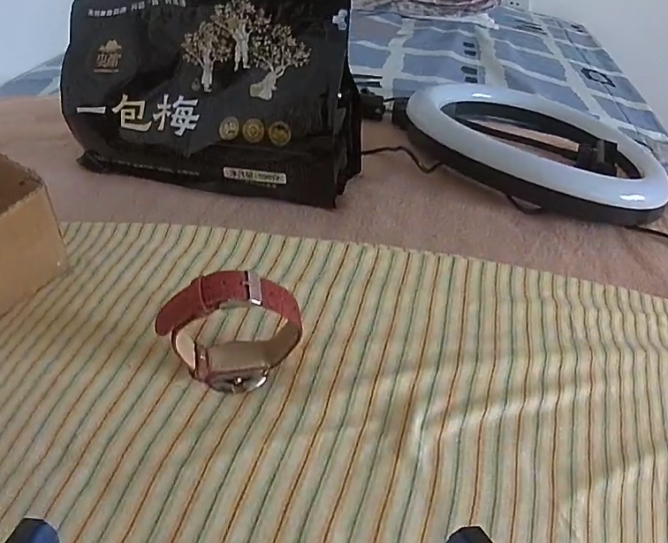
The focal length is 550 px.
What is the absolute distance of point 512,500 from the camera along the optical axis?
8.10 inches

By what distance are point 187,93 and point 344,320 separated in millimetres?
213

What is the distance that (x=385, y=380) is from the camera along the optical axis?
0.253m

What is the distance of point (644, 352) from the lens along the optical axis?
0.276m

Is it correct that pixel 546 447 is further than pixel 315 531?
Yes

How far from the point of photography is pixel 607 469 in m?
0.219

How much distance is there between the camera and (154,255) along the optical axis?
0.325 meters

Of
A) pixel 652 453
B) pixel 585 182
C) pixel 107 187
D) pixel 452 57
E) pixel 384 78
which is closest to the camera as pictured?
pixel 652 453

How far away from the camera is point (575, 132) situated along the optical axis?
530 millimetres

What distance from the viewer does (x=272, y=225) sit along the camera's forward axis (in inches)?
14.24

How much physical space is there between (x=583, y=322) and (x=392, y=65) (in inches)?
21.24

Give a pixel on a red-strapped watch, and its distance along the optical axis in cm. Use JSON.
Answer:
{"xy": [231, 337], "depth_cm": 27.2}

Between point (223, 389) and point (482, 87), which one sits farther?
point (482, 87)

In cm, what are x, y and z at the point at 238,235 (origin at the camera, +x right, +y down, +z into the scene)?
(-5.9, -2.3, 33.7)

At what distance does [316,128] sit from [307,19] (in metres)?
0.076

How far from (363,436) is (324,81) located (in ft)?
0.737

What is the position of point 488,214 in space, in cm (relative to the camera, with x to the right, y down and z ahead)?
(11.2, -4.4, 38.6)

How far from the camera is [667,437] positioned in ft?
0.762
